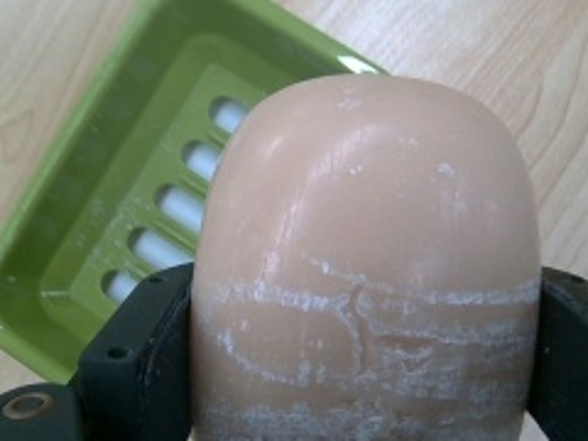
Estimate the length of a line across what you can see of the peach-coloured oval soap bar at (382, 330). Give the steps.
Physical size: about 4.8 cm
Edges: (192, 330), (535, 330)
Apparent size = 535 - 192 = 343 px
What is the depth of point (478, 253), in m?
0.068
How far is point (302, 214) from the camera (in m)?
0.064
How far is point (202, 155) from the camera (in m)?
0.178
